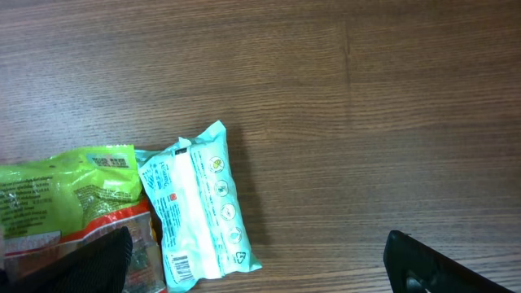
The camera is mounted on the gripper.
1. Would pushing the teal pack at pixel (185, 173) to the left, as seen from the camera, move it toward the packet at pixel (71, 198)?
Yes.
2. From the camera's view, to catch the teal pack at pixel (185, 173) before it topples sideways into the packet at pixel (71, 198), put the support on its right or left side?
Left.
